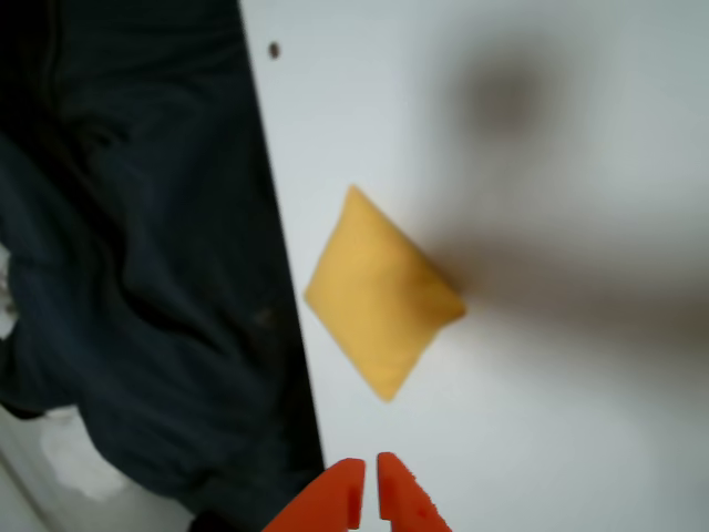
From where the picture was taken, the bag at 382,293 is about 23.0 centimeters away.
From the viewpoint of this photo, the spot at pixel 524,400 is 21.3 centimeters away.
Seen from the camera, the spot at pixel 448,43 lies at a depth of 16.7 centimeters.
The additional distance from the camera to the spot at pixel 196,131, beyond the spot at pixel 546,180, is 17.8 centimeters.
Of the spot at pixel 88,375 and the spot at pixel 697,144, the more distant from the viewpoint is the spot at pixel 88,375.
